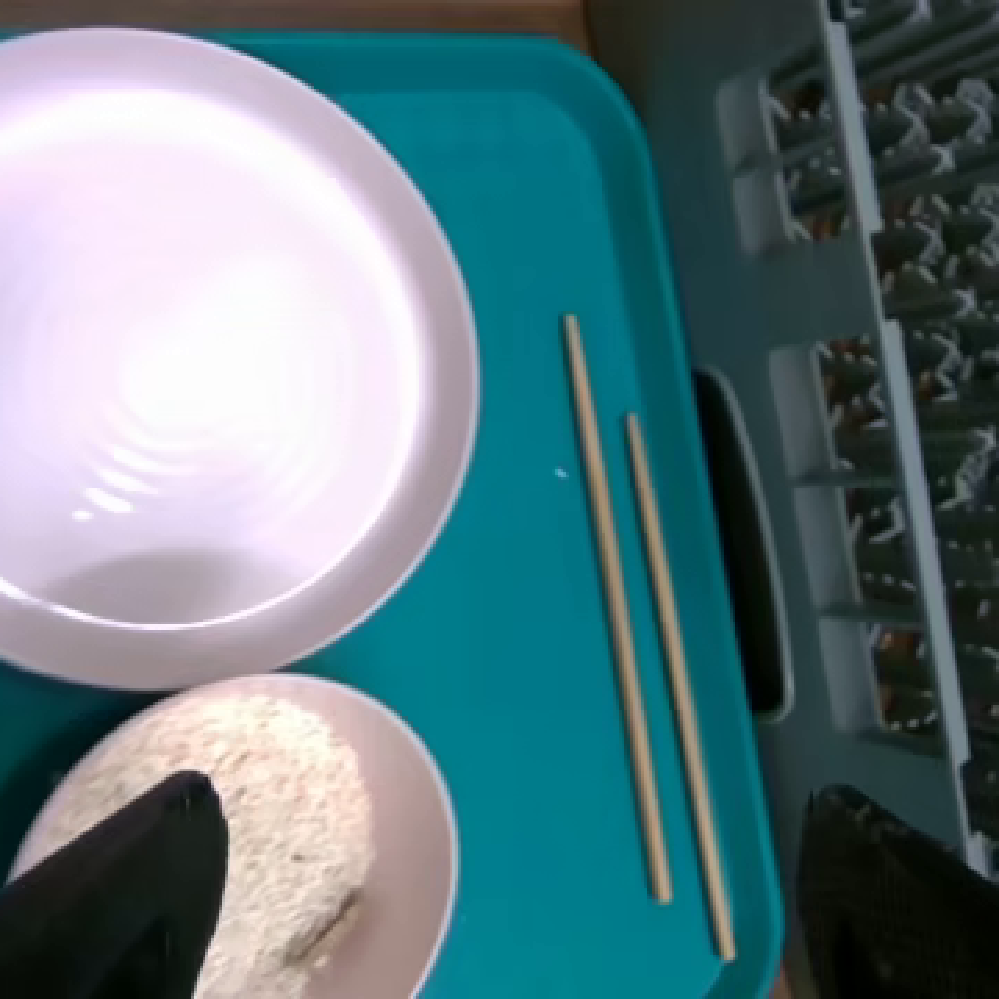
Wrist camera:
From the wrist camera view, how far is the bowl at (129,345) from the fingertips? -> 21.8 centimetres
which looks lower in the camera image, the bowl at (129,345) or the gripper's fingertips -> the gripper's fingertips
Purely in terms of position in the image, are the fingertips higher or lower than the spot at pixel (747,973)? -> higher
